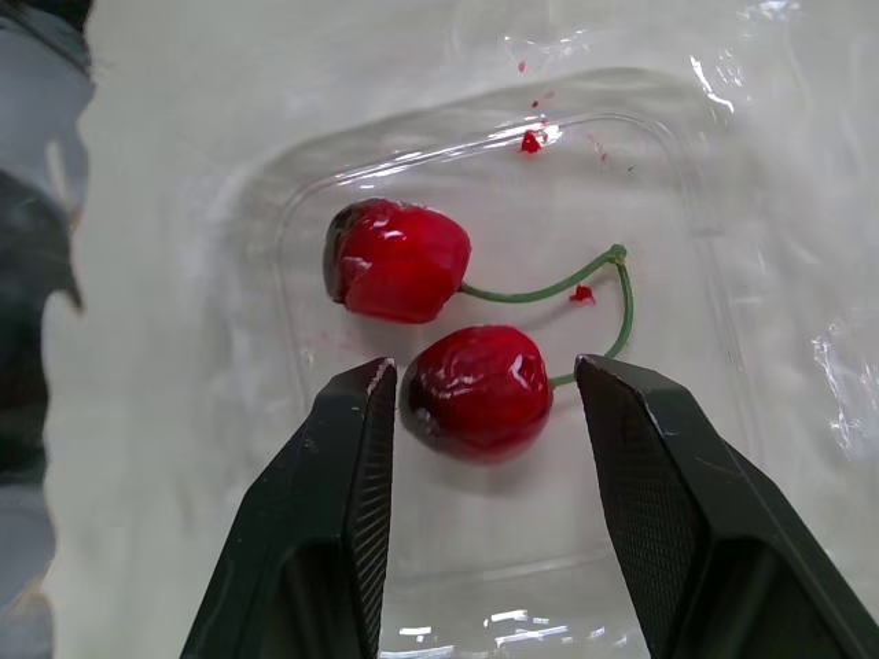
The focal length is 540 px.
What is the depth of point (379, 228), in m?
0.107
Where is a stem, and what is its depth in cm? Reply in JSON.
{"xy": [614, 254], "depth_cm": 12.7}
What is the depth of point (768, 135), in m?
0.123
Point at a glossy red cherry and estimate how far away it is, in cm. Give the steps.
Position in the image: (394, 257)
Opposite edges: (325, 245), (463, 276)
Size in pixels = sqrt((463 - 325)**2 + (276 - 245)**2) = 141 px
Physical size ~ 3.0 cm
Depth = focal length * physical size / size in pixels = 540 * 3.0 / 141 = 11.5 cm
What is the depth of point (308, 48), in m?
0.137
